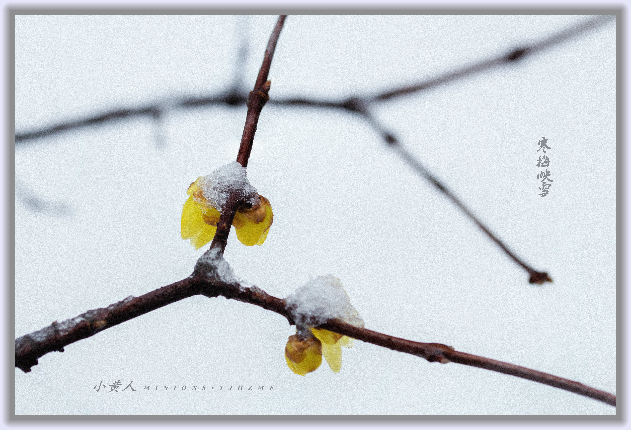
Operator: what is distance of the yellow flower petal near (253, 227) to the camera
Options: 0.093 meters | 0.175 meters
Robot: 0.175 meters
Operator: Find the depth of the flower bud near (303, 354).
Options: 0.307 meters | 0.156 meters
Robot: 0.156 meters
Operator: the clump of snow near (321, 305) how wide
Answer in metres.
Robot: 0.019 meters.
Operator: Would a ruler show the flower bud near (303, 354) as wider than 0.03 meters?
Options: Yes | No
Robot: No
